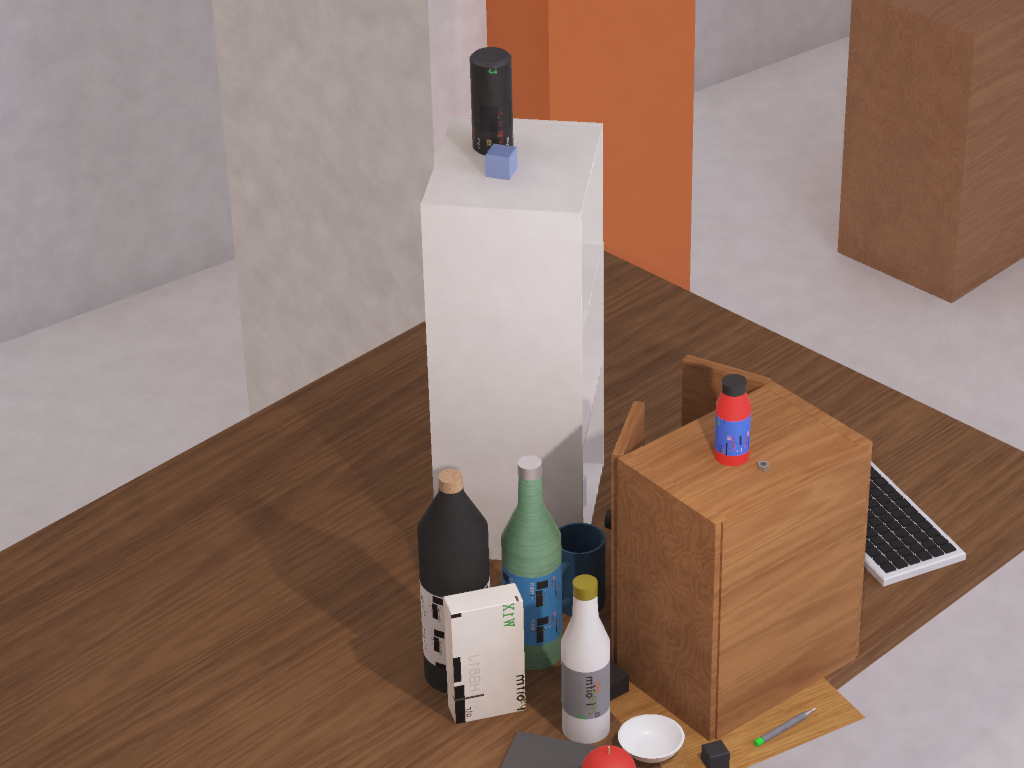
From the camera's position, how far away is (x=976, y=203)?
5.730m

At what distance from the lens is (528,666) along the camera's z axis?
342.4 centimetres

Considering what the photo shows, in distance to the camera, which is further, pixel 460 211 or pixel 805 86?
pixel 805 86

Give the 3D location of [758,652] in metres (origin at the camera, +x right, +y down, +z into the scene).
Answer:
(0.304, 0.331, 3.282)

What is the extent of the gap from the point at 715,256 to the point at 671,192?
1.191 m

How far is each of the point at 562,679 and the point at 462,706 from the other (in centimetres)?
14.0

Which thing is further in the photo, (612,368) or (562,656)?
(612,368)

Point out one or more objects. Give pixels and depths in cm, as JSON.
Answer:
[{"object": "bottle", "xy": [535, 567], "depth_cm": 333.4}, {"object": "bowl", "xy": [651, 737], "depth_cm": 330.7}]

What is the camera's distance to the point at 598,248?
3581mm

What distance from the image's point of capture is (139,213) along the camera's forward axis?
5.831m

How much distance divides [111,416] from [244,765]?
2.333 meters

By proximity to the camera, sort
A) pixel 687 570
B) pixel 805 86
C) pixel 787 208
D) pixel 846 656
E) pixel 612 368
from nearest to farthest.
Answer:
pixel 687 570 < pixel 846 656 < pixel 612 368 < pixel 787 208 < pixel 805 86

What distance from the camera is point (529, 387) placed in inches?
136.03

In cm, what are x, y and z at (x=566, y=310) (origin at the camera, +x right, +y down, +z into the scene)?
(6.9, -9.3, 338.1)

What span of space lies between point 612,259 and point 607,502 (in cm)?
65.7

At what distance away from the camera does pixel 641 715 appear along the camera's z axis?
3310mm

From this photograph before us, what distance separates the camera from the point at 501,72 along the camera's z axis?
335.8cm

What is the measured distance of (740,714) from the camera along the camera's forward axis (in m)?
3.315
